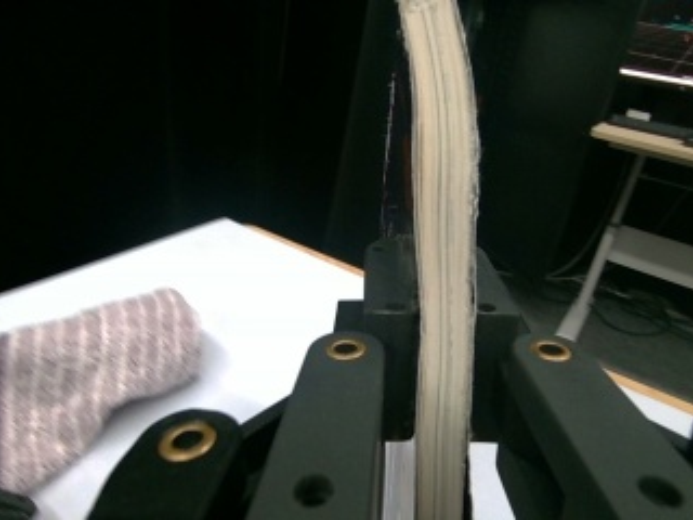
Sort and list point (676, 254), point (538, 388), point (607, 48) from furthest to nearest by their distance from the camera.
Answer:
point (676, 254), point (607, 48), point (538, 388)

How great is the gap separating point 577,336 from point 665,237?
479 millimetres

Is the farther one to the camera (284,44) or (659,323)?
(659,323)

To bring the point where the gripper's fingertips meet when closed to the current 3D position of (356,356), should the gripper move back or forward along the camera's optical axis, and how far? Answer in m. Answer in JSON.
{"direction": "back", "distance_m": 0.039}

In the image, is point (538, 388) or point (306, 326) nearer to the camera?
point (538, 388)

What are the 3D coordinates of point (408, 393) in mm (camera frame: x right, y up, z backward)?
(11, -23, -82)

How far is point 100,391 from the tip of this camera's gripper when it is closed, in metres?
0.304

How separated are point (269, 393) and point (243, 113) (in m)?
1.272

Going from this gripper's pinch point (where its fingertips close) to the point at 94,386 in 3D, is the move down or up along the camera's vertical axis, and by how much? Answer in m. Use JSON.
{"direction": "down", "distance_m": 0.081}

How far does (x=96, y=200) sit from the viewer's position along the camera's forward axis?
4.037ft

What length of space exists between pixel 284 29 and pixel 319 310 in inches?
44.80

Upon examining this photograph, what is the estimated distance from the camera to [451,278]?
66 millimetres

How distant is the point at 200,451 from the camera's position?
0.187ft

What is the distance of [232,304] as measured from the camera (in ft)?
1.630

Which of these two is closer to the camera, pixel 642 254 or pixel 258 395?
pixel 258 395

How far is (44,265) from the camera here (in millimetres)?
1187

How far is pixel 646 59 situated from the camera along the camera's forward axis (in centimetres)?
145.0

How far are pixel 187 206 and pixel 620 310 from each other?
1658 millimetres

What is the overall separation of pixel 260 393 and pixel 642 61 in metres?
1.670

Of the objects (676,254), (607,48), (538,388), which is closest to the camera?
(538,388)

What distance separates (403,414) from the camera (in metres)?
0.082

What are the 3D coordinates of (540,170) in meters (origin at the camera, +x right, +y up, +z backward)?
(0.645, 0.299, -1.518)

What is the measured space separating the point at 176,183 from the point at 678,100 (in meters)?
1.609

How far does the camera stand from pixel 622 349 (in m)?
1.586

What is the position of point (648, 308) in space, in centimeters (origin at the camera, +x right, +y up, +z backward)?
(125.1, -20.3, -184.9)

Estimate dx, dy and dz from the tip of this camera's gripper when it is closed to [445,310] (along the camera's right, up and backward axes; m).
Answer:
(-0.003, -0.001, 0.045)

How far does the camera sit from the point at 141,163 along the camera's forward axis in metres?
1.294
